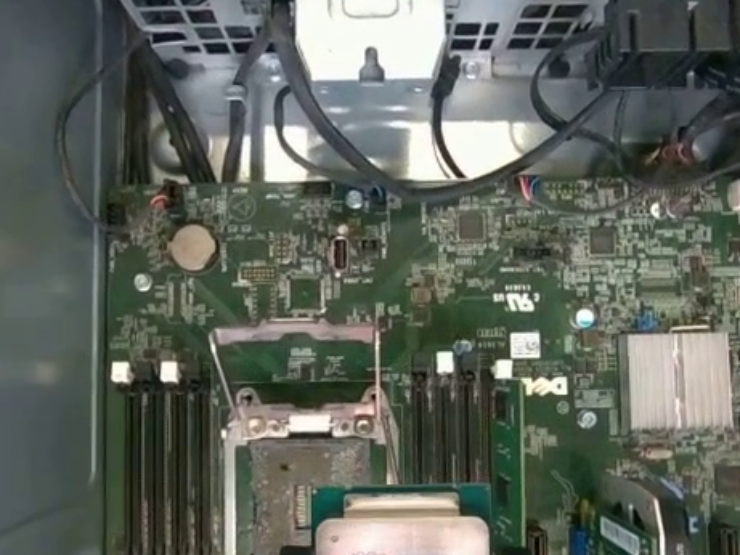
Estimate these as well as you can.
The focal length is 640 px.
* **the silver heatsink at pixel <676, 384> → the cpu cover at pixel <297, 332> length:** 163 millimeters
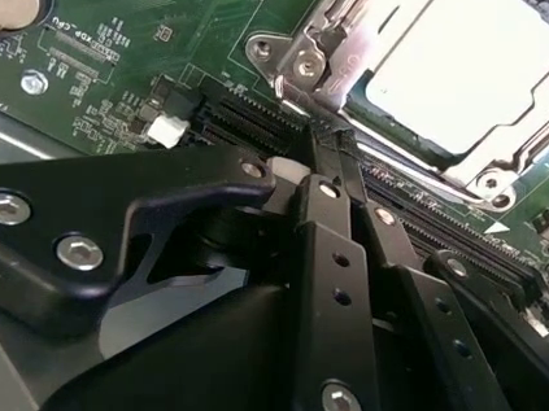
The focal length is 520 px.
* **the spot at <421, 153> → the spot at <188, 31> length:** 78 millimeters
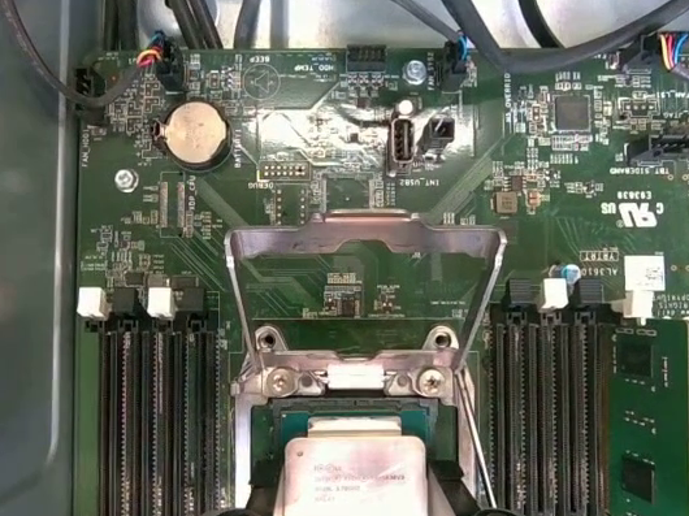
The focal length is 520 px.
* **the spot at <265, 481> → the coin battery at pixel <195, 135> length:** 105 millimeters
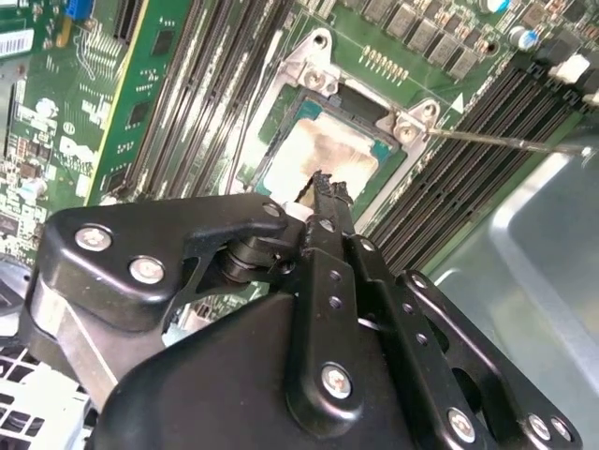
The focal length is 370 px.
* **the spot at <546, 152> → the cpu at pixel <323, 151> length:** 106 millimeters
